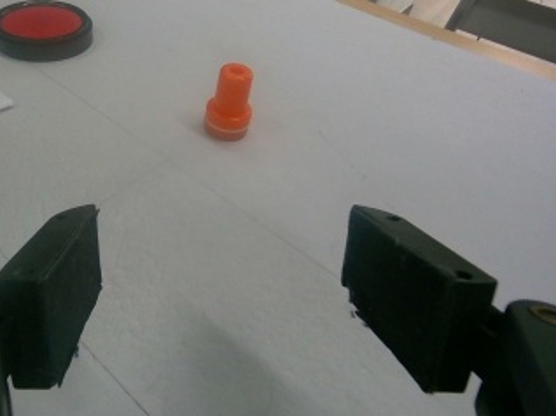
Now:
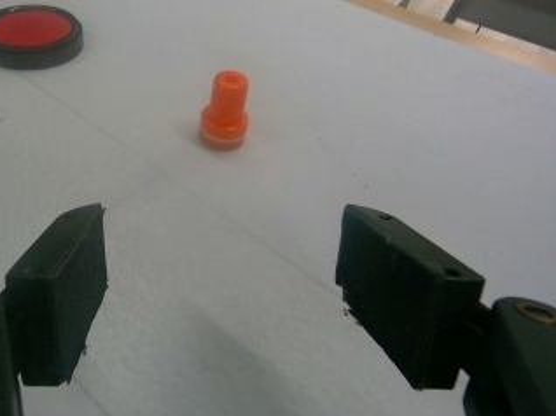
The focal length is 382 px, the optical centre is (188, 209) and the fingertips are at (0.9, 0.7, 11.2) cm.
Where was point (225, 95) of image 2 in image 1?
[230, 87]
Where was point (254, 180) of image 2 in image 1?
[257, 169]
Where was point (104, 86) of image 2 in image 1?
[112, 78]
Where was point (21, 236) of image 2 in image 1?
[33, 215]
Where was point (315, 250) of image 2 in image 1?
[318, 243]
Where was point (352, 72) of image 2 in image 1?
[352, 71]
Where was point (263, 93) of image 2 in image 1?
[265, 87]
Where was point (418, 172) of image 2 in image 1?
[416, 166]
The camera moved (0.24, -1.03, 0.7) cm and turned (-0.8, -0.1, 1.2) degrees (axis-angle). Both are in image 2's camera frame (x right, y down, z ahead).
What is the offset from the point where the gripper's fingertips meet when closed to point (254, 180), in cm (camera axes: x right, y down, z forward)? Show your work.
Same point in image 1: (257, 169)
Lens distortion: small
Without the rotation = (257, 169) rotated by (0.8, 0.1, -1.2) degrees = (257, 162)
Shift in y = 162 − 180 = -18 px
Pixels from centre = 162 − 209 = -47 px
Depth = (focal length × move down − pixels from centre × move ahead) / shift = (382 × (-1.03) − (-47) × 0.7) / (-18) = (-393.46 − (-32.9)) / (-18) = -360.56 / (-18) = 20.0 cm
Right of the camera = (x − centre x) × depth / focal length = (254 − 188) × 20.0 / 382 = 3.5 cm
Down from the camera = (y − centre y) × depth / focal length = (180 − 209) × 20.0 / 382 = -1.5 cm
From the fingertips = (right, down, depth) − fingertips = (3.5, -1.5, 20.0) − (0.9, 0.7, 11.2) = (2.6, -2.2, 8.8) cm
Between the fingers? no
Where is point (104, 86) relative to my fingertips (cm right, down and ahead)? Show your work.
Same point in image 1: (112, 78)
Lens distortion: small
Without the rotation = (112, 78) rotated by (0.8, 0.1, -1.2) degrees = (110, 74)
Shift in y = 74 − 86 = -12 px
Pixels from centre = 74 − 209 = -135 px
Depth = (focal length × move down − pixels from centre × move ahead) / shift = (382 × (-1.03) − (-135) × 0.7) / (-12) = (-393.46 − (-94.5)) / (-12) = -298.96 / (-12) = 24.9 cm
Right of the camera = (x − centre x) × depth / focal length = (104 − 188) × 24.9 / 382 = -5.5 cm
Down from the camera = (y − centre y) × depth / focal length = (86 − 209) × 24.9 / 382 = -8.0 cm
From the fingertips = (right, down, depth) − fingertips = (-5.5, -8.0, 24.9) − (0.9, 0.7, 11.2) = (-6.4, -8.7, 13.7) cm
Between the fingers? no
